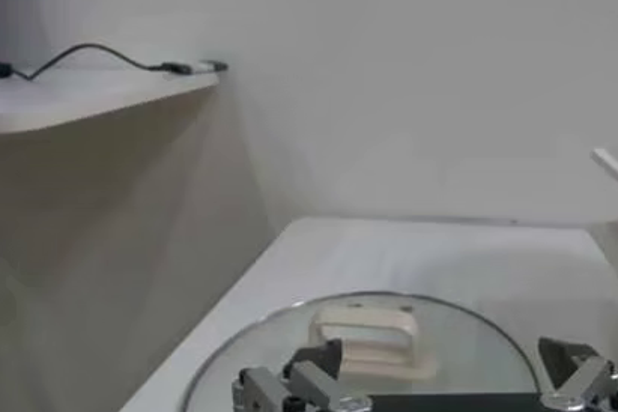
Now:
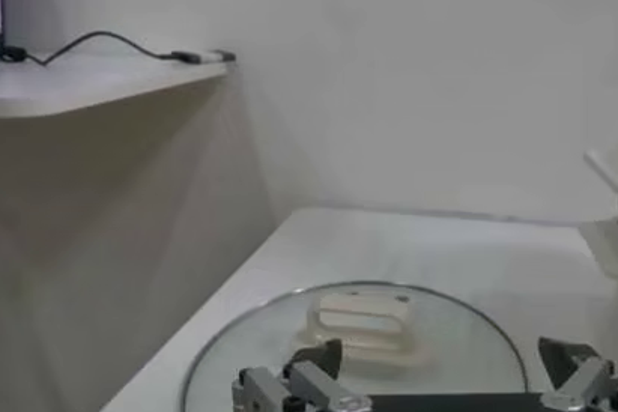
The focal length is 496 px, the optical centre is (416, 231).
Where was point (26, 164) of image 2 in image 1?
[16, 182]
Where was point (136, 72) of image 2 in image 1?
[124, 85]
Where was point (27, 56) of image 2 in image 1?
[13, 71]
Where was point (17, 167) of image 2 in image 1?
[7, 186]
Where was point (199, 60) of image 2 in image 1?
[190, 71]
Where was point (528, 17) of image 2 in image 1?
[524, 17]
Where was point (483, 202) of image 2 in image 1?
[484, 206]
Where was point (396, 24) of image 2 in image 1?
[390, 28]
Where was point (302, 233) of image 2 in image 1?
[301, 244]
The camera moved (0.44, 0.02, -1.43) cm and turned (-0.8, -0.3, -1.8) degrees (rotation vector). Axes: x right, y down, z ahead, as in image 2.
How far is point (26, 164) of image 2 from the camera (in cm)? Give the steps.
Match in image 1: (16, 182)
Lens distortion: too large to triangulate
Estimated depth ≈ 79.6 cm
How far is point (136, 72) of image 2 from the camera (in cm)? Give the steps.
Match in image 1: (124, 85)
Lens distortion: small
With the camera's turn undone = (124, 85) rotated by (0.8, 0.3, 1.8) degrees = (131, 69)
Parallax in x = 131 - 136 = -5 px, too small to triangulate
Estimated depth ≈ 54.2 cm
